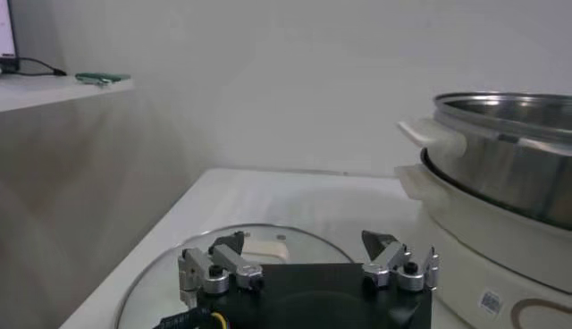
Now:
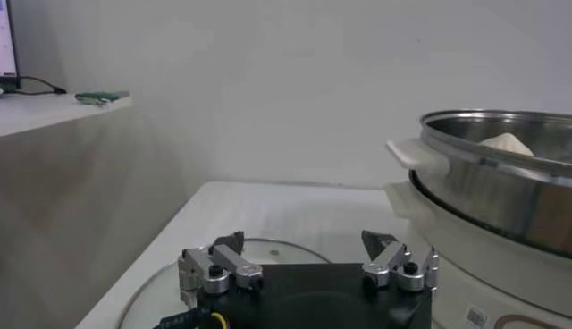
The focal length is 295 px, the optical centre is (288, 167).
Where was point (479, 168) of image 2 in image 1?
[498, 144]
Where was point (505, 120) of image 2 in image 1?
[522, 103]
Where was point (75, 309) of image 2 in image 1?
[77, 297]
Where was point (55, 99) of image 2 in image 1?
[55, 80]
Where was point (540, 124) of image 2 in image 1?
[558, 108]
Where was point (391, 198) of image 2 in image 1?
[403, 180]
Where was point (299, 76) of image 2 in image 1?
[305, 60]
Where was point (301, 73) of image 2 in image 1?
[307, 57]
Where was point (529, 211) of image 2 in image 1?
[555, 188]
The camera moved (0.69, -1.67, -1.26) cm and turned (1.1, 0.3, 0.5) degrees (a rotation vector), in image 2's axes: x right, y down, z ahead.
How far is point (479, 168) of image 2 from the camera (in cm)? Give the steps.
In image 1: (498, 144)
Lens distortion: small
Without the rotation = (498, 144) rotated by (-1.1, -0.3, -0.5) degrees = (495, 148)
Parallax in y = 148 - 168 = -20 px
Pixels from centre = 148 - 167 = -19 px
Depth = (focal length * move down - pixels from centre * move ahead) / parallax = (295 * (-1.67) - (-19) * (-1.26)) / (-20) = (-492.65 - 23.94) / (-20) = -516.59 / (-20) = 25.8 cm
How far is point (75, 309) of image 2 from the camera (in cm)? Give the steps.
In image 1: (77, 297)
Lens distortion: small
Without the rotation = (77, 297) rotated by (-1.1, -0.3, -0.5) degrees = (74, 306)
Parallax in y = 306 - 309 = -3 px, too small to triangulate
Estimated depth ~ 93.8 cm
